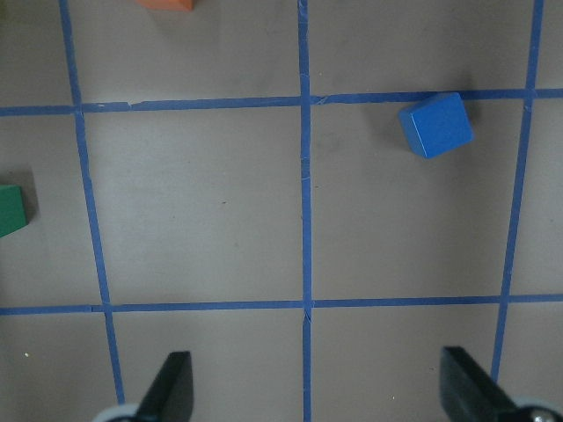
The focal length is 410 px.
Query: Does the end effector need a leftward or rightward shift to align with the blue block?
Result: Right.
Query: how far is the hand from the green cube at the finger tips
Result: 16.9 in.
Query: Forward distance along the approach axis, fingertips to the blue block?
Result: 9.7 in.
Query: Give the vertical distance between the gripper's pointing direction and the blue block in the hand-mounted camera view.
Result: Up by 4.4 in.
